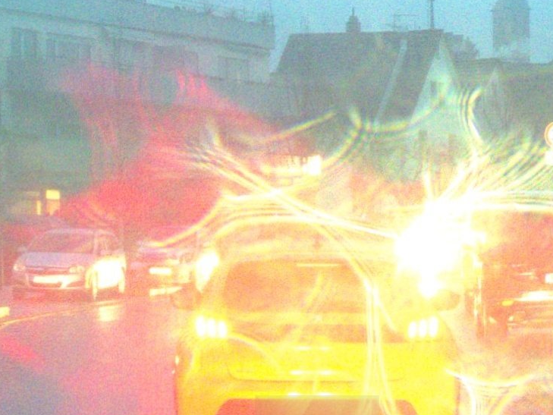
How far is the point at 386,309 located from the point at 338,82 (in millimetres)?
57247

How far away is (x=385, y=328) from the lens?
1474 centimetres

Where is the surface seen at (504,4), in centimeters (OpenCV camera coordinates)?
(511, -451, 5821)

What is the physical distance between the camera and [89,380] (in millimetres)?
14595

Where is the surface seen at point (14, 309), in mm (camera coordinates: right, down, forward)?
(-4424, 1722, 44149)

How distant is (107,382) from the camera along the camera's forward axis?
14.7 m

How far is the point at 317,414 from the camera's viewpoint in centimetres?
1470

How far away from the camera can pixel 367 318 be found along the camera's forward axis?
14788 millimetres

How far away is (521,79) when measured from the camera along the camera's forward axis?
2292 inches

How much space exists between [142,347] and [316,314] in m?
1.01

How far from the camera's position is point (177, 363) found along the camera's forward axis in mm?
14818

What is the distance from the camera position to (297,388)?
14.7 metres

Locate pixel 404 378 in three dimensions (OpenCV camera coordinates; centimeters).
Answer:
(73, 97, 1474)

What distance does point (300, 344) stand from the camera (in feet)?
48.3

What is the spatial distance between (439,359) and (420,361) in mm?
125
